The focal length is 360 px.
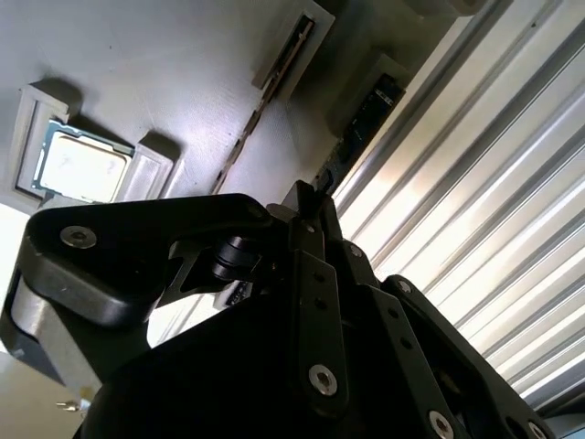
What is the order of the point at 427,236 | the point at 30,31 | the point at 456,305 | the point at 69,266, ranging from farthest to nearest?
the point at 456,305 → the point at 427,236 → the point at 30,31 → the point at 69,266

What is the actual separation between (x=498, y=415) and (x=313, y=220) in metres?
0.075

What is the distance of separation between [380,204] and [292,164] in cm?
5.3

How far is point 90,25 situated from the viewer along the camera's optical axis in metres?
0.142

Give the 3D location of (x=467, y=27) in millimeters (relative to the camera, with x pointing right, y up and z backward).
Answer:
(74, 80, -150)

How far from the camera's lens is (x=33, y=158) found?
16.0 cm

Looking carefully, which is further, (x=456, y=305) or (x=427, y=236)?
(x=456, y=305)

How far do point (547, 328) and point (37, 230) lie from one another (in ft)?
0.942

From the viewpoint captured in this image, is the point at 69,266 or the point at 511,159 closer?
the point at 69,266

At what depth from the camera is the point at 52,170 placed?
0.528ft

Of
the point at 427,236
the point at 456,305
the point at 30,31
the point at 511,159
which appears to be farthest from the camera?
the point at 456,305

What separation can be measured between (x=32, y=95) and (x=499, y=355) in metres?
0.309

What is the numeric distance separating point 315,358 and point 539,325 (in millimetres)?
239

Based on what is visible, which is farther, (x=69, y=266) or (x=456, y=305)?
(x=456, y=305)

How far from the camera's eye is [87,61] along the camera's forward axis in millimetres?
149

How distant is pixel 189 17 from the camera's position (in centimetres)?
14.1

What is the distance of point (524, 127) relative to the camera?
171 mm

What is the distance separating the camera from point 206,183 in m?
0.177

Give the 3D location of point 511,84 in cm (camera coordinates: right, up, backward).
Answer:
(9.9, 6.0, -16.1)

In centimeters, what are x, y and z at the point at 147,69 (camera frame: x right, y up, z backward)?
(-6.0, 6.2, -15.1)

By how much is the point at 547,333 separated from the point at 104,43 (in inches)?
11.99

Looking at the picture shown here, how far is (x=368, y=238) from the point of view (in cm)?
20.1

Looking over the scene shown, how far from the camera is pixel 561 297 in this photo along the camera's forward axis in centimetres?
22.5
